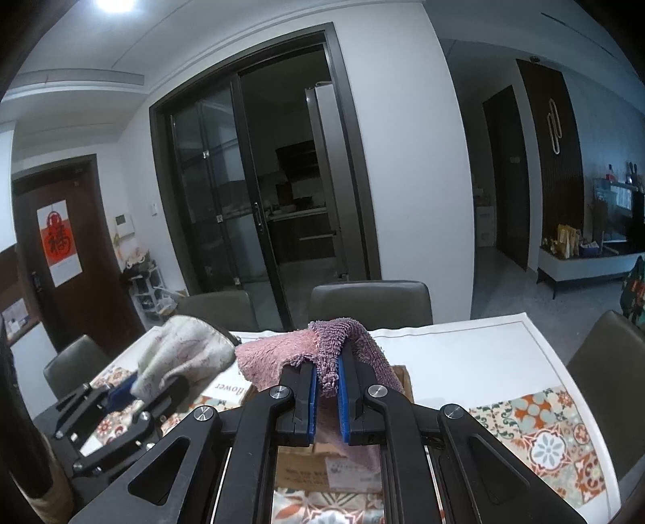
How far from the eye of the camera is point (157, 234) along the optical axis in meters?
1.71

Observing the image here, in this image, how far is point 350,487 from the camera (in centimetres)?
24.9

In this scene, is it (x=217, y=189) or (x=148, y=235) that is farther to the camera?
(x=148, y=235)

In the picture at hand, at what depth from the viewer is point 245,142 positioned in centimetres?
138.3

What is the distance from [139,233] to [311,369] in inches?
94.41

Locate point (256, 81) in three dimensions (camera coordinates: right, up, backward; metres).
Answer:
(-0.621, 1.742, -1.628)

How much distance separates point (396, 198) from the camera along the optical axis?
1.26 m

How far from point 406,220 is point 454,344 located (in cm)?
91.0

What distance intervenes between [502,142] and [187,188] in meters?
3.40

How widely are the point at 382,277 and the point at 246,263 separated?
98.3cm

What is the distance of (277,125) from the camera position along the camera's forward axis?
3.03 metres

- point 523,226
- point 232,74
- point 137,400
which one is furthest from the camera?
point 523,226

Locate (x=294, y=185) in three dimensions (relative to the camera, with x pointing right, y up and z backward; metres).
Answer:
(-0.479, 1.413, -3.597)

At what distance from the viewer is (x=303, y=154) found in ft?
10.36

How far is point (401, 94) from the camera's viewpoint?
1.01 metres

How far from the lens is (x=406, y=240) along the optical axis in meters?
1.34

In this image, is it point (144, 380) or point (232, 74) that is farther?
point (232, 74)

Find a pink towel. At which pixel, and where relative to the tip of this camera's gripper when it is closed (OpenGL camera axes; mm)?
(311, 347), offset (-8, 5, 20)
